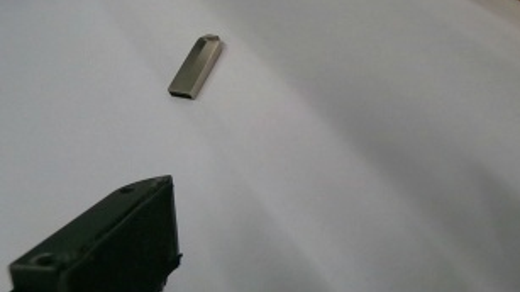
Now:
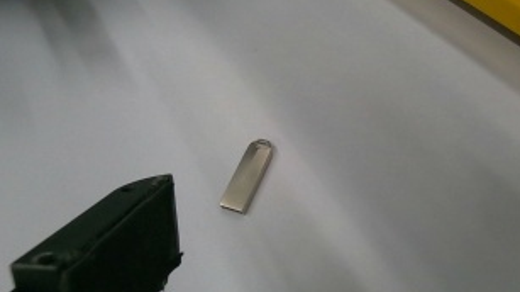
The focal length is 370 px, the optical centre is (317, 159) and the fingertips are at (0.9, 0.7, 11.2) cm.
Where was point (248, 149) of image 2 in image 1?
[195, 45]
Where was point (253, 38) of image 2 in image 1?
out of view
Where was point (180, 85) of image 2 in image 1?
out of view
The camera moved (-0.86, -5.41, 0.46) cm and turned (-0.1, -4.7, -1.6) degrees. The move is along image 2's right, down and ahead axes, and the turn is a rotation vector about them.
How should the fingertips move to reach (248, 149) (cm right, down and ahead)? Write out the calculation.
Same point in image 1: (195, 45)
Lens distortion: small
With the camera's turn undone = (195, 45) rotated by (0.1, 4.7, 1.6) degrees = (231, 44)
Parallax in y = 44 - 149 = -105 px
Pixels from centre = 44 - 159 = -115 px
Depth = (focal length * move down - pixels from centre * move ahead) / parallax = (370 * (-5.41) - (-115) * 0.46) / (-105) = (-2001.7 - (-52.9)) / (-105) = -1948.8 / (-105) = 18.6 cm
Right of the camera = (x - centre x) * depth / focal length = (248 - 317) * 18.6 / 370 = -3.5 cm
Down from the camera = (y - centre y) * depth / focal length = (149 - 159) * 18.6 / 370 = -0.5 cm
Offset = (right, down, depth) - fingertips = (-3.5, -0.5, 18.6) - (0.9, 0.7, 11.2) = (-4.4, -1.2, 7.4) cm
Between the fingers? no
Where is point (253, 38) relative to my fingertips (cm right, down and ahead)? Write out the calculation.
Same point in image 1: out of view, so can't triangulate
Depth ≈ 23.1 cm
Right of the camera = (x - centre x) * depth / focal length = (253 - 317) * 23.1 / 370 = -4.0 cm
Down from the camera = (y - centre y) * depth / focal length = (38 - 159) * 23.1 / 370 = -7.6 cm
Offset = (right, down, depth) - fingertips = (-4.0, -7.6, 23.1) - (0.9, 0.7, 11.2) = (-4.9, -8.3, 11.9) cm
Between the fingers? no
